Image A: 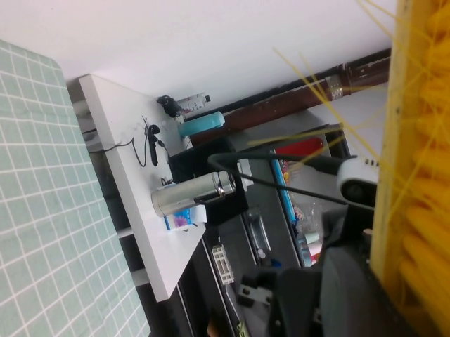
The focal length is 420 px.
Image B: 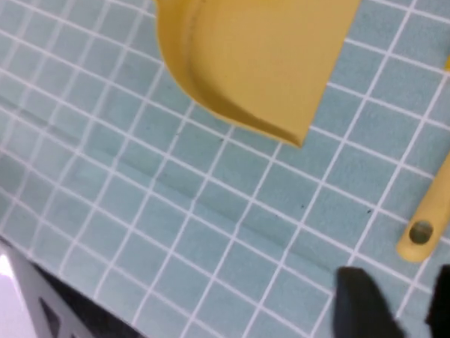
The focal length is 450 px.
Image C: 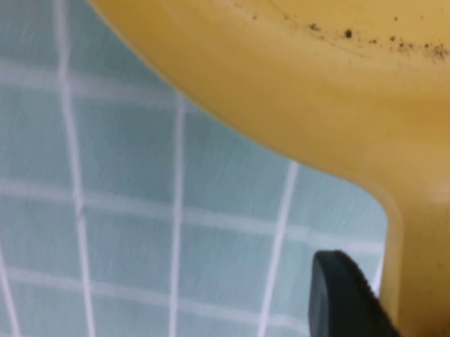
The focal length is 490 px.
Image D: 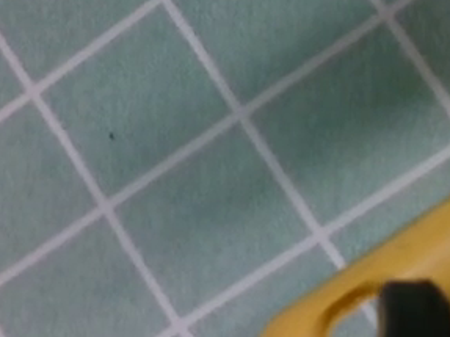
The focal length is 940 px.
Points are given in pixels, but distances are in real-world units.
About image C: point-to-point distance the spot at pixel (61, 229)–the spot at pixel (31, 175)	3 cm.
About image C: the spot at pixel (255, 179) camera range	18 cm.
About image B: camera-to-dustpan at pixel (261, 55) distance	42 cm.
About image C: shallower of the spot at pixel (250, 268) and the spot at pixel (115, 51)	The spot at pixel (115, 51).
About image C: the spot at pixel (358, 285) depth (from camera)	9 cm.
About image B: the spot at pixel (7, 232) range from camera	48 cm.
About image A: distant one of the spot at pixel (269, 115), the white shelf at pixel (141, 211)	The spot at pixel (269, 115).
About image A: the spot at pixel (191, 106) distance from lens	201 cm.
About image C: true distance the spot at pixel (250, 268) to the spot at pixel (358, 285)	11 cm.
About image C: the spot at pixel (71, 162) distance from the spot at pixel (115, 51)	5 cm.
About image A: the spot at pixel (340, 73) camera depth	276 cm.
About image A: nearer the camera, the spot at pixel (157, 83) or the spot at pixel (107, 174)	The spot at pixel (107, 174).
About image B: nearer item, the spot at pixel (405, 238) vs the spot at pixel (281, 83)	The spot at pixel (405, 238).
